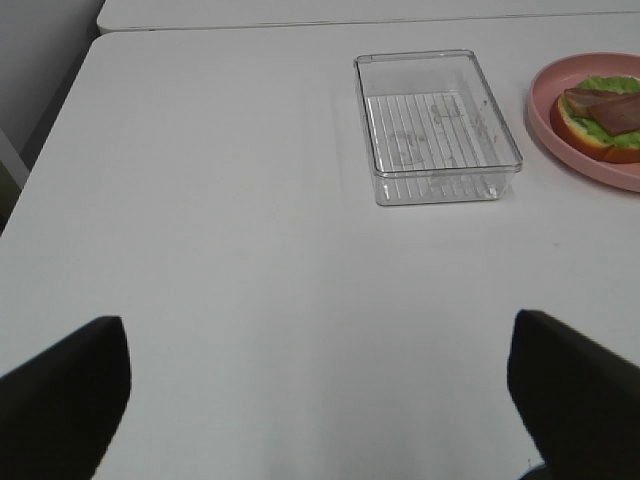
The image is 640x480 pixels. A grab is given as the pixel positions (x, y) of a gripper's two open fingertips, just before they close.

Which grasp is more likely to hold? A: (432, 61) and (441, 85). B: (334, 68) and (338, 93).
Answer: A

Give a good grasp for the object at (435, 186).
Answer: [[462, 135], [514, 128]]

